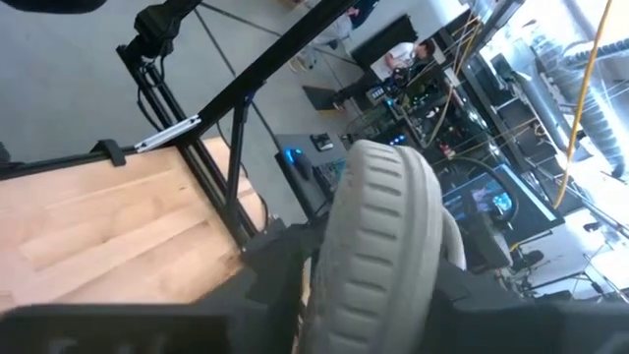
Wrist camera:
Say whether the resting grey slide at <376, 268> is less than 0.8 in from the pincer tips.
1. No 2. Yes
1
